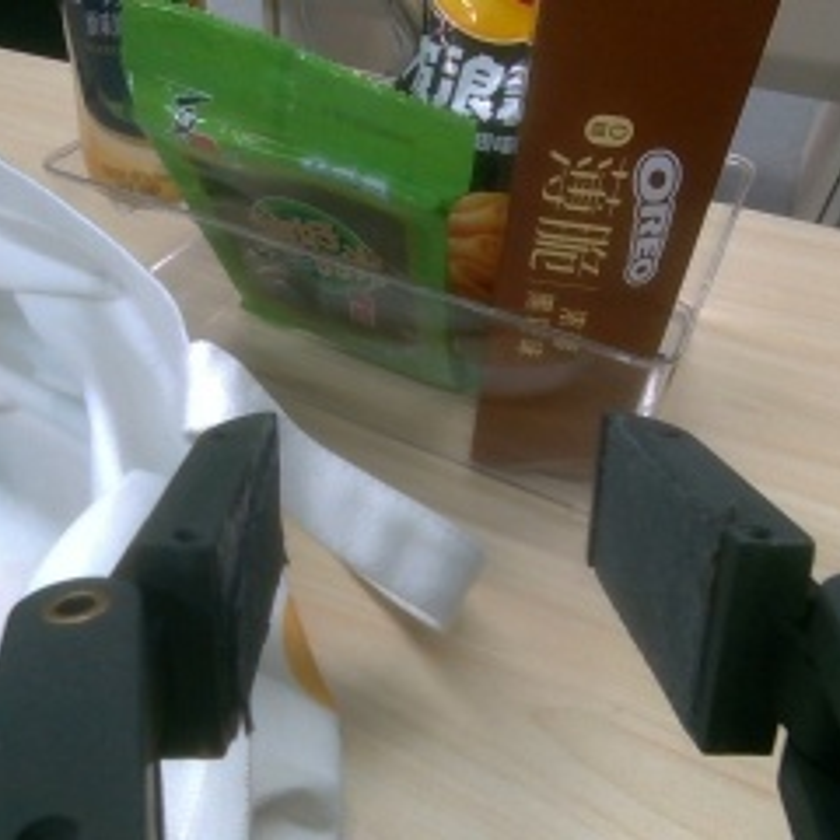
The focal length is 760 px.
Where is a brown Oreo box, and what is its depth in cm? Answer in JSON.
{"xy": [642, 61], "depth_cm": 18.3}
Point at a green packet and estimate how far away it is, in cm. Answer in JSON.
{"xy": [316, 166], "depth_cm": 21.8}
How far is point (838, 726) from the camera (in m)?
0.064
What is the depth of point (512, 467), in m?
0.296
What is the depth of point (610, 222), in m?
0.212
